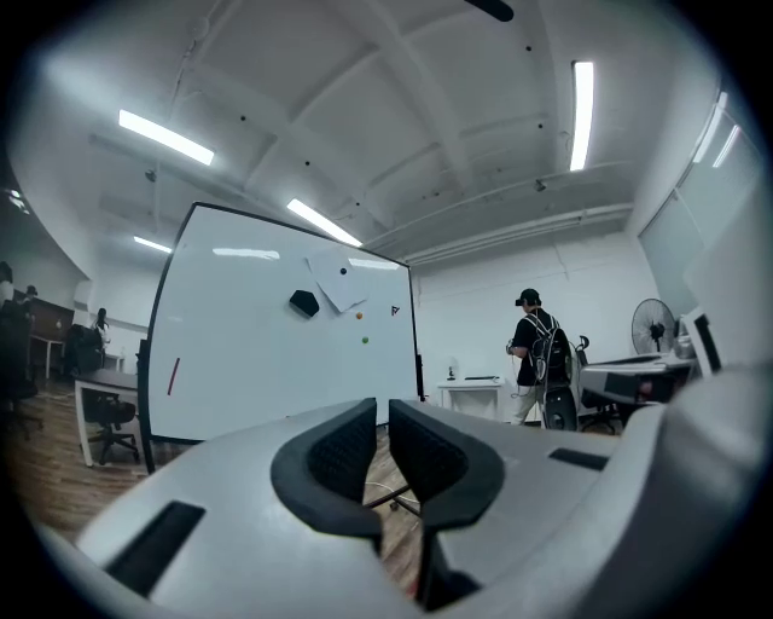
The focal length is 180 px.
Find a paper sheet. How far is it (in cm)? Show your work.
Location: (342, 284)
Endpoints: (323, 252), (353, 304)
Size in pixels = √((353 − 323)² + (304 − 252)²) = 60 px
Actual size ≈ 29.3 cm
Depth = focal length × actual size ÷ size in pixels = 180 × 29.3 ÷ 60 = 87.9 cm
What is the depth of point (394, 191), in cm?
282.4
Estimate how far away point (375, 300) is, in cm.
95.6
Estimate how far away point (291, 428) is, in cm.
6.5
